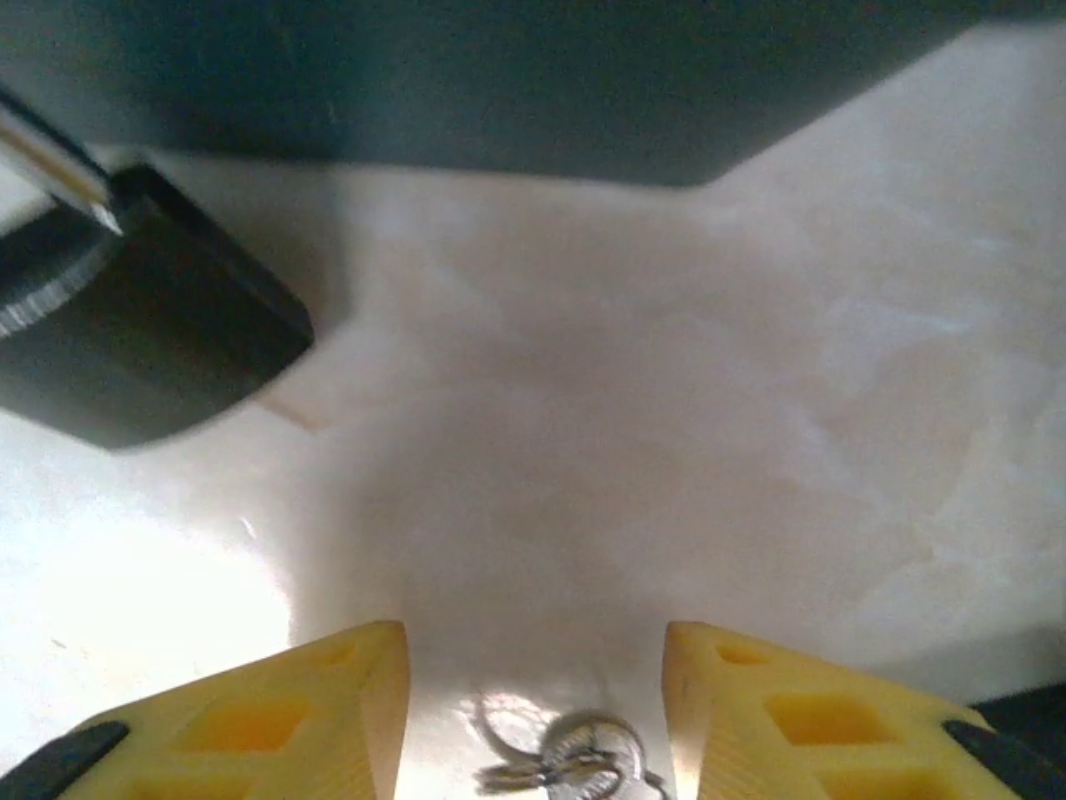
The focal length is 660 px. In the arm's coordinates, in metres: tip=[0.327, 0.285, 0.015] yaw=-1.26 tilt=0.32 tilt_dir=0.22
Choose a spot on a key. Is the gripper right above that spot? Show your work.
Key: at (558, 764)
Going straight down, the gripper lands at: (536, 636)
Error right in the picture ≈ 0.003 m
Error up in the picture ≈ -0.022 m
Picture right, in the arm's axes = (cos(yaw), sin(yaw)) = (cos(-1.26), sin(-1.26)) = (0.306, -0.952)
Picture up, in the arm's axes = (-sin(yaw), cos(yaw)) = (0.952, 0.306)
Move = error right × picture right + error up × picture up = 0.003 × (0.306, -0.952) + (-0.022) × (0.952, 0.306) = (-0.020, -0.010) m
Target = tip + move = (0.327, 0.285) + (-0.020, -0.010) = (0.307, 0.275) m
Distance to move = √((-0.020)² + (-0.010)²) = 0.022 m
Lined up (within 0.02 m)? 0.022 ≥ 0.02, so no
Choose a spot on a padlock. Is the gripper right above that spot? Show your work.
Padlock: at (142, 334)
Going straight down, the gripper lands at: (536, 636)
Error right in the picture ≈ -0.042 m
Error up in the picture ≈ 0.046 m
Picture right, in the arm's axes = (cos(yaw), sin(yaw)) = (cos(-1.26), sin(-1.26)) = (0.306, -0.952)
Picture up, in the arm's axes = (-sin(yaw), cos(yaw)) = (0.952, 0.306)
Move = error right × picture right + error up × picture up = -0.042 × (0.306, -0.952) + 0.046 × (0.952, 0.306) = (0.031, 0.054) m
Target = tip + move = (0.327, 0.285) + (0.031, 0.054) = (0.358, 0.339) m
Distance to move = √(0.031² + 0.054²) = 0.062 m
Lined up (within 0.02 m)? 0.062 ≥ 0.02, so no
